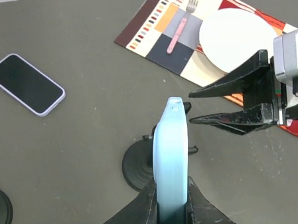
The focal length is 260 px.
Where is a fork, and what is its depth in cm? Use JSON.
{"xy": [180, 29], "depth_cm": 64.8}
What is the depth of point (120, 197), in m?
0.497
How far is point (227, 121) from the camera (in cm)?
33.5
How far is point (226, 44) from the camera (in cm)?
63.7
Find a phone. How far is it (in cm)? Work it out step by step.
Position in the image: (26, 84)
Edge pixels: (15, 98), (37, 69)
Size in the image = sqrt((37 - 15)^2 + (98 - 69)^2) = 36 px
True size ≈ 7.7 cm
Distance from the camera = focal length * true size / size in the image = 260 * 7.7 / 36 = 55.6 cm
